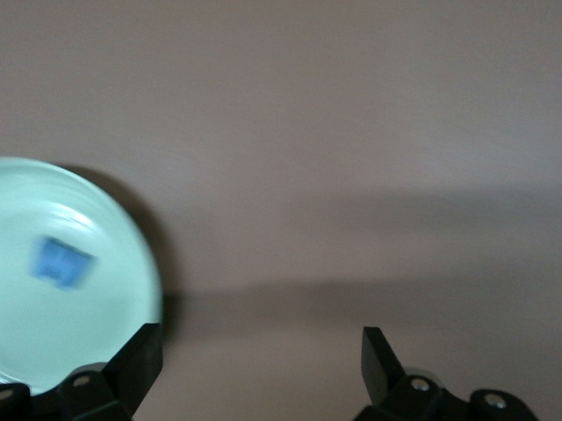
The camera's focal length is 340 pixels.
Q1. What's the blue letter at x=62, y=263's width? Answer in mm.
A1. 38 millimeters

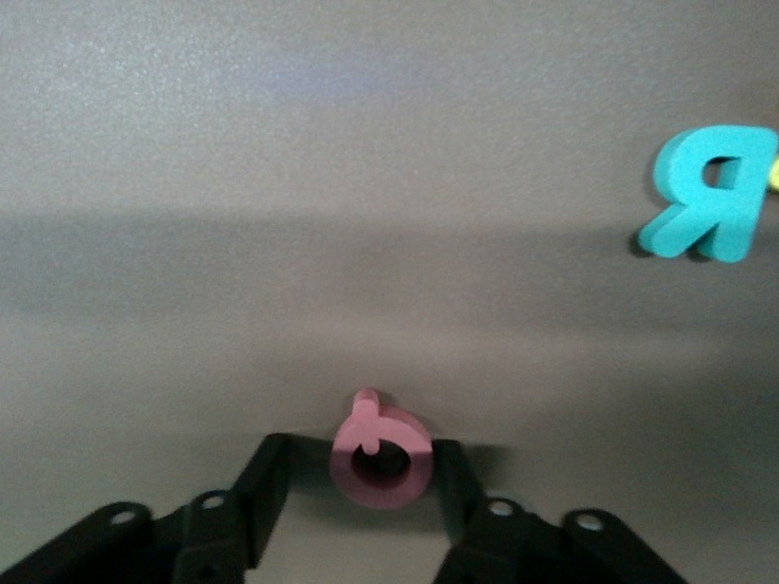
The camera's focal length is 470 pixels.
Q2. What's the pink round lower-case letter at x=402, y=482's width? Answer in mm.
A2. 32 millimeters

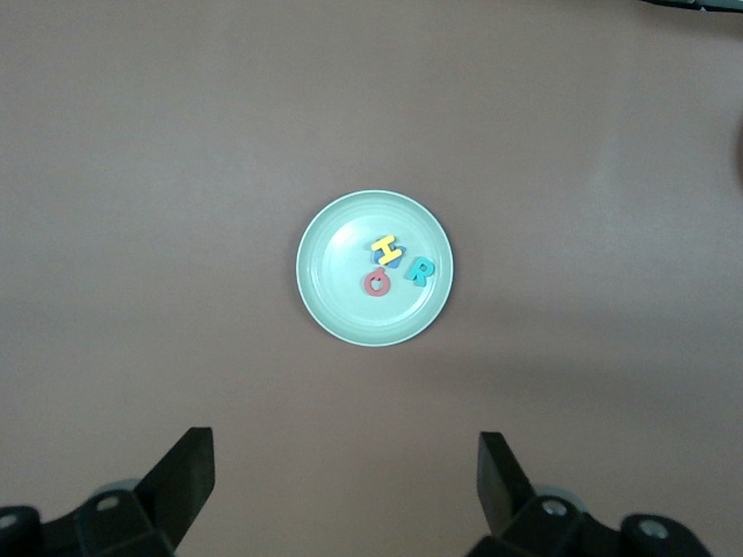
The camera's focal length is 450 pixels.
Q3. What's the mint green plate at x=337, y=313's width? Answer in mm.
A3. 200 millimeters

